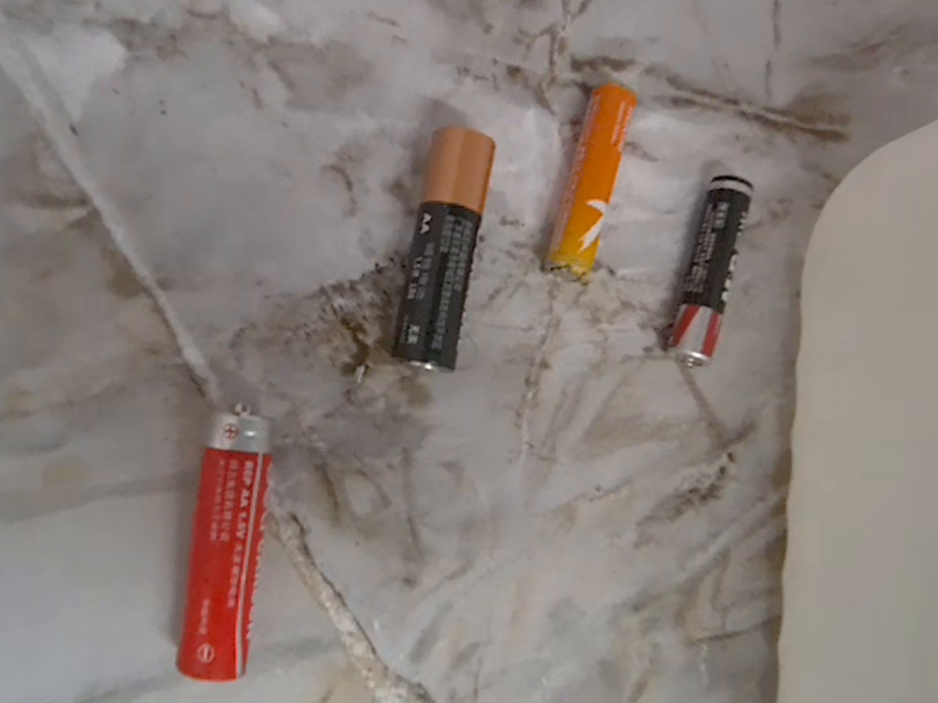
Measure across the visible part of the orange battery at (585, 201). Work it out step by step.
Physical span ≈ 4.2 cm
Edges: (567, 270), (616, 84)
Span in pixels = √((616 − 567)² + (270 − 84)²) = 192 px
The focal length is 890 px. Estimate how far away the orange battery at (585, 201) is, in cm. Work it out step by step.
Distance from the camera = focal length × physical span / span in pixels = 890 × 4.2 / 192 = 19.5 cm
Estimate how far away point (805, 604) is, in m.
0.207
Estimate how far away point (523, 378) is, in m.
0.203
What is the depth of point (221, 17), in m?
0.189
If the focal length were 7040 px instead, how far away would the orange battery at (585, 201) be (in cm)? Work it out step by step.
Distance from the camera = focal length × physical span / span in pixels = 7040 × 4.2 / 192 = 154.0 cm
